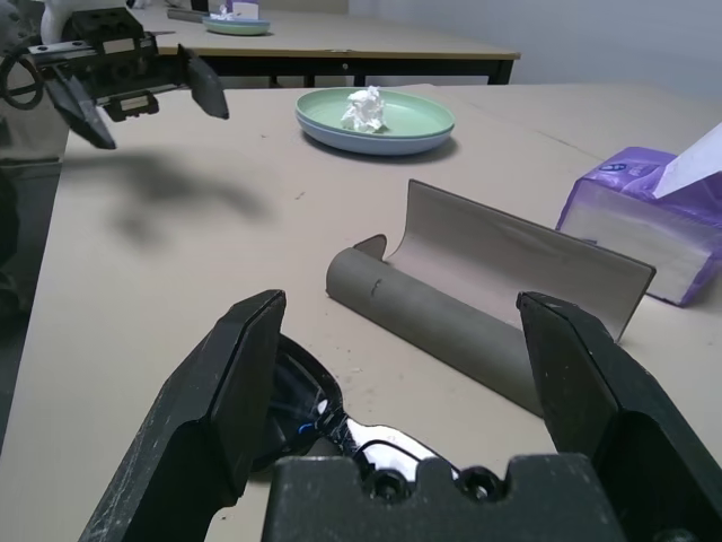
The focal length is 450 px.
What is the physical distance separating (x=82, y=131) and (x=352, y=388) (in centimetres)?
23.8

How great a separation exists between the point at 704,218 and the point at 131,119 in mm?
544

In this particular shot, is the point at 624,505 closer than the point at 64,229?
Yes

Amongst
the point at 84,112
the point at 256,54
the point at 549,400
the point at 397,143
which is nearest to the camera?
the point at 549,400

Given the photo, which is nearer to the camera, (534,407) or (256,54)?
(534,407)

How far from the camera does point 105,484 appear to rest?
6.13 inches

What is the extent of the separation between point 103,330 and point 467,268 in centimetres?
21.4

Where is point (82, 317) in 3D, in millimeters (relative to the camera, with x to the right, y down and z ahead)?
(-143, 26, 226)

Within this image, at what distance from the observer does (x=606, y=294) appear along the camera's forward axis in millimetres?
247

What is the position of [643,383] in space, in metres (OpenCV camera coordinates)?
(0.052, 0.021, 0.081)

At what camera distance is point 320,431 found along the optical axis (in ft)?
0.563

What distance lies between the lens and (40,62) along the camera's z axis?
28.6 cm

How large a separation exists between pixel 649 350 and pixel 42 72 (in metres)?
0.415

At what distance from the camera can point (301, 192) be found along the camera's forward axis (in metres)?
0.383

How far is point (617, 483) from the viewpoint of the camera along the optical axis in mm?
80

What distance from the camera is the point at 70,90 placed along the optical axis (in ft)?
0.926

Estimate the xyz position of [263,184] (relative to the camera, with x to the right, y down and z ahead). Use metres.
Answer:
(-0.084, -0.073, 0.389)

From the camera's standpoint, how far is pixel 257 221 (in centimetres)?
33.1

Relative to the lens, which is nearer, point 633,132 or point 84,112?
point 84,112

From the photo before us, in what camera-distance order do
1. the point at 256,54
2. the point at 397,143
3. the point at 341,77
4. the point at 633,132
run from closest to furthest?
the point at 397,143
the point at 633,132
the point at 256,54
the point at 341,77

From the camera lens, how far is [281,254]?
11.67 inches

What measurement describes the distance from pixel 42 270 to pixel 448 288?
0.796 feet

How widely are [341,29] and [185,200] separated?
57.30 inches
